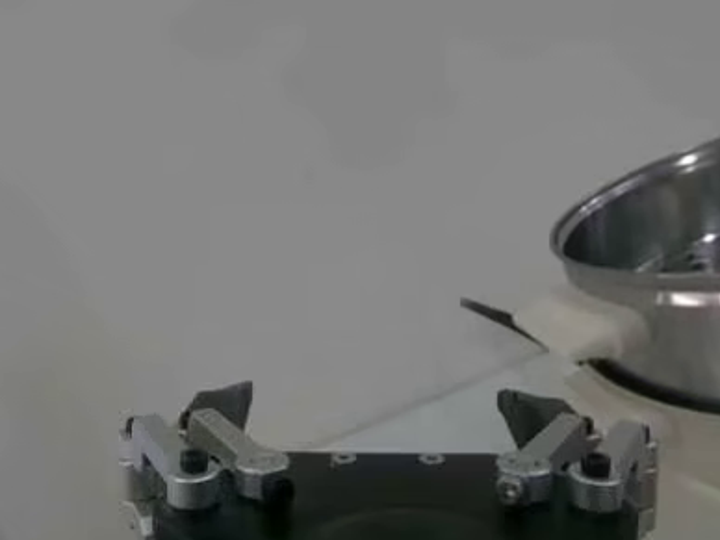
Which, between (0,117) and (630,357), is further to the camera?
(0,117)

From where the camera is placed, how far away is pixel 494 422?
26.97 inches

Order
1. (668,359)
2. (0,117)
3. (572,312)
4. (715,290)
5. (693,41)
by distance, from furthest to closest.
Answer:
1. (693,41)
2. (0,117)
3. (572,312)
4. (668,359)
5. (715,290)

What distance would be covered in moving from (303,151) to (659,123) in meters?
0.410

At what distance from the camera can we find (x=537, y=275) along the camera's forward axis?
711mm

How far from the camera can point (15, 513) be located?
2.173 feet

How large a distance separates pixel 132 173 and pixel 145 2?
0.583 feet

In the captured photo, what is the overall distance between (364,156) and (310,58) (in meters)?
0.119

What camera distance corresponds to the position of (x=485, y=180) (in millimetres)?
687

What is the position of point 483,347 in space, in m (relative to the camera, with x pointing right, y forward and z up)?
(0.142, 0.717, -0.090)

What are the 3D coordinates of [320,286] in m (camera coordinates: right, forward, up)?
(-0.045, 0.683, -0.018)

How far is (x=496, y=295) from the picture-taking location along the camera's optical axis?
0.709 m

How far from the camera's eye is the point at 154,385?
0.666m

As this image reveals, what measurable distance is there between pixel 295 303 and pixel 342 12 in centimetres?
31.8

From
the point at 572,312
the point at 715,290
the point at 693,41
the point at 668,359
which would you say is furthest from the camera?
the point at 693,41

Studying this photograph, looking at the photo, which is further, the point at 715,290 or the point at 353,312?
the point at 353,312

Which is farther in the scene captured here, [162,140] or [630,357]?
[162,140]

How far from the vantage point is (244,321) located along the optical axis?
2.221 ft

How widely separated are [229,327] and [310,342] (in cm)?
9.2

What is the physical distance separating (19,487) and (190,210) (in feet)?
1.167

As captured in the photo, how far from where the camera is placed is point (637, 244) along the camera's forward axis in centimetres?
47.3

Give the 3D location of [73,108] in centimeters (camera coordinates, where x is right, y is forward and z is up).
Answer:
(-30.1, 62.7, 16.9)

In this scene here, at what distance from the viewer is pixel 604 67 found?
68.9 centimetres
